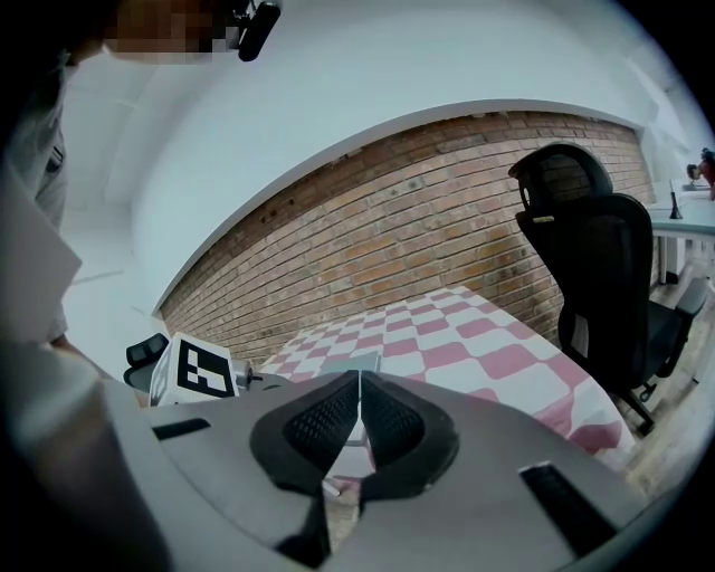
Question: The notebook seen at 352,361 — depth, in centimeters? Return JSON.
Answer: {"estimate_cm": 38.2}

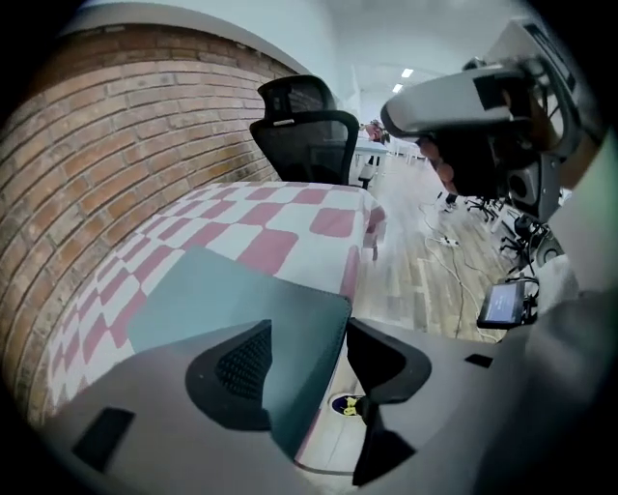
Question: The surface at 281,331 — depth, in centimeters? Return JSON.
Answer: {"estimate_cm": 11.3}

